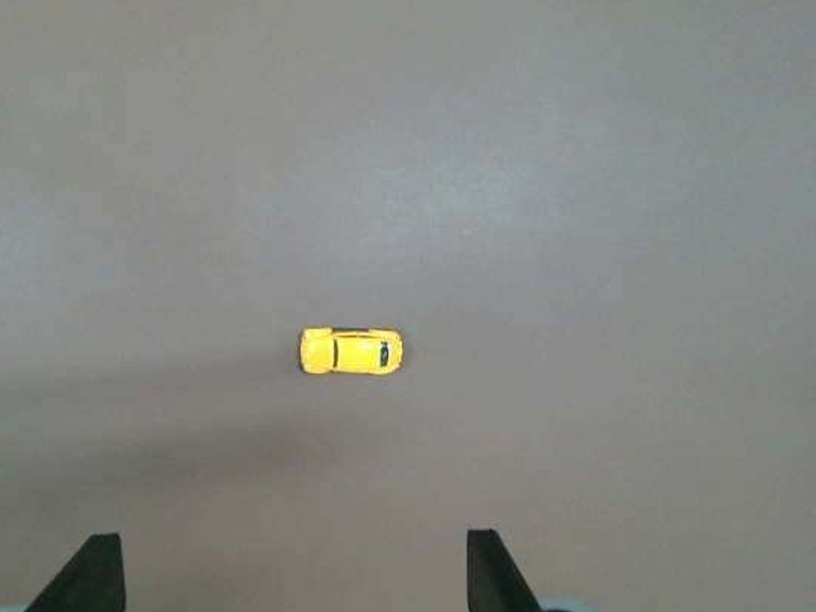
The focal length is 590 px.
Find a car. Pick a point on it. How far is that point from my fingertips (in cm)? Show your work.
Where the fingertips would meet: pixel (297, 540), depth ≈ 16.4 cm
Car: pixel (360, 351), depth ≈ 60.0 cm
Ahead = object depth - fingertip depth = 60.0 - 16.4 = 43.6 cm
Right of the fingertips ≈ 3.6 cm
Down from the fingertips ≈ -3.5 cm
Straight-line distance = √(ahead² + right² + down²) = √(43.6² + 3.6² + (-3.5)²) = 43.9 cm
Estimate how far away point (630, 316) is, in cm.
61.8
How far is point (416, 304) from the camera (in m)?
0.625
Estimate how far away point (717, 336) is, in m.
0.617
